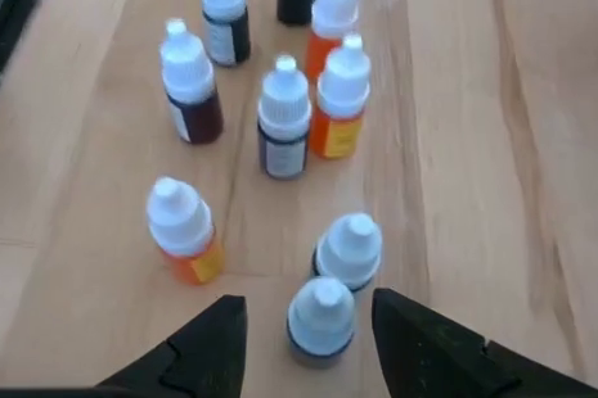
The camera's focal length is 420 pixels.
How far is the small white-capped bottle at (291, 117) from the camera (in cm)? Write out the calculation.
Actual size ≈ 1.7 cm
Endpoints: (259, 117), (310, 117)
Size in pixels = 310 − 259 = 51 px
Distance from the camera = focal length × actual size / size in pixels = 420 × 1.7 / 51 = 14.0 cm
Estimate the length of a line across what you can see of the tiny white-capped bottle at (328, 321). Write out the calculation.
Actual size ≈ 1.8 cm
Endpoints: (287, 321), (355, 321)
Size in pixels = 355 − 287 = 68 px
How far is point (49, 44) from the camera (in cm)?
19.5
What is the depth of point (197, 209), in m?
0.113
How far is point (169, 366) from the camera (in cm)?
6.5
